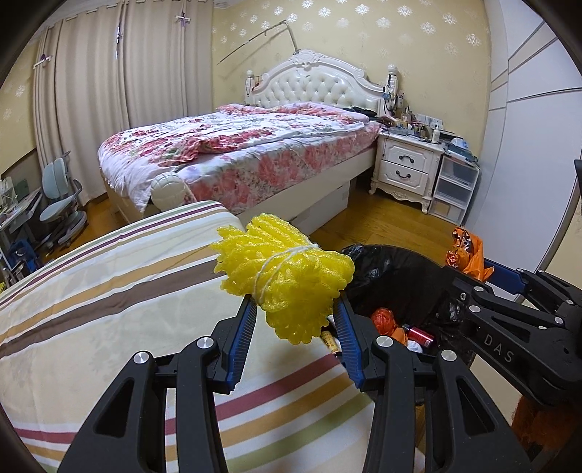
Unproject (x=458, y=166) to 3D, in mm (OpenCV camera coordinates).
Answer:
(1233, -585, 1262)

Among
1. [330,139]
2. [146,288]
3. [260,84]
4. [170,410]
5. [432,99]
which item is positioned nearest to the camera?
[170,410]

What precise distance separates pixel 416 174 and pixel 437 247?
0.599m

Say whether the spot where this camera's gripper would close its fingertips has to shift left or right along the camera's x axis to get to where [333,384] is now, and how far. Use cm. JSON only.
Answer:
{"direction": "right", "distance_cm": 2.9}

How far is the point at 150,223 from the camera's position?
0.991ft

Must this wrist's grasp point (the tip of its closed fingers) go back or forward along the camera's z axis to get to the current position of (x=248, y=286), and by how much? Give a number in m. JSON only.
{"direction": "back", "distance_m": 0.022}

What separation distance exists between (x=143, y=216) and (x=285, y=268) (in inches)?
22.39

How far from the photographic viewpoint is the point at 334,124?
1152 mm

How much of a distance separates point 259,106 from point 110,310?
9.326 ft

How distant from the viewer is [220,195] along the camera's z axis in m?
0.641

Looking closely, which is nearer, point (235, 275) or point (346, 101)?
point (235, 275)

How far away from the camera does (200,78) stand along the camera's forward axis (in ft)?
7.222

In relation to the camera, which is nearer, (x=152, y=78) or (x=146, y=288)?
(x=146, y=288)

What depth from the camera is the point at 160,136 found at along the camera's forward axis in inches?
41.48

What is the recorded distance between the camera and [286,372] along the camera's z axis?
144 mm

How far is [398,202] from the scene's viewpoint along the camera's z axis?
1.703 metres

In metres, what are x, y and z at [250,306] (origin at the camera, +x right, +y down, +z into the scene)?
(-0.021, 0.030, 0.104)

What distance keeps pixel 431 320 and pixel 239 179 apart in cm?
64.3

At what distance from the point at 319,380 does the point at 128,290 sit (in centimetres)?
21.3

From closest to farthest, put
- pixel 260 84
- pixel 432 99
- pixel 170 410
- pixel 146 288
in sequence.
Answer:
pixel 170 410, pixel 146 288, pixel 432 99, pixel 260 84

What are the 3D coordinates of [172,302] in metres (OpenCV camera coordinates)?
(-0.117, 0.056, 0.187)

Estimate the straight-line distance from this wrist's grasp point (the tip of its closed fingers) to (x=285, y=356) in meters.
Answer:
0.056

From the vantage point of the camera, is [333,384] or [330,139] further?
[330,139]

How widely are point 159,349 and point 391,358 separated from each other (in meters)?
0.174

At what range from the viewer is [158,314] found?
175mm

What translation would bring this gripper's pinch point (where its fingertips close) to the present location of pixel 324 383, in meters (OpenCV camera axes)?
(0.022, 0.065, 0.007)

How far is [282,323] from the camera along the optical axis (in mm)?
105
